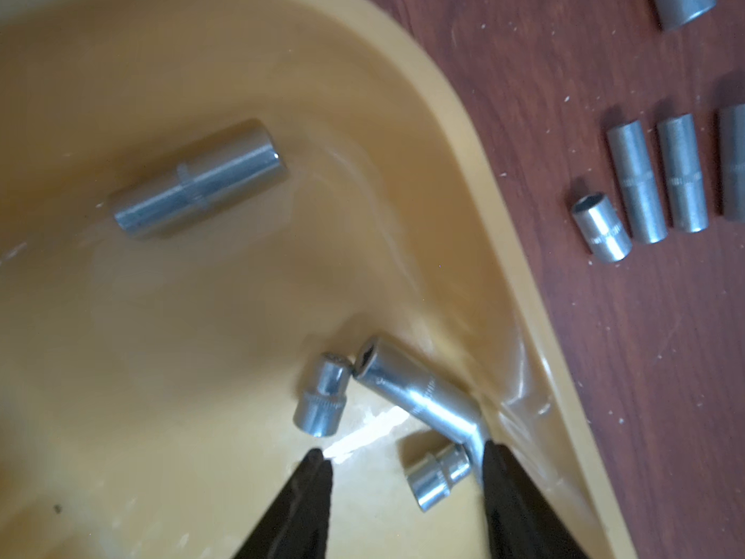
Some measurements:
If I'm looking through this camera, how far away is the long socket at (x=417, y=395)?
Roughly 13.2 cm from the viewpoint.

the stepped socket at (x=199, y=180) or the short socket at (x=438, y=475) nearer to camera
Looks like the stepped socket.

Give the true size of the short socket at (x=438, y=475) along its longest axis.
I'd guess 2.5 cm.

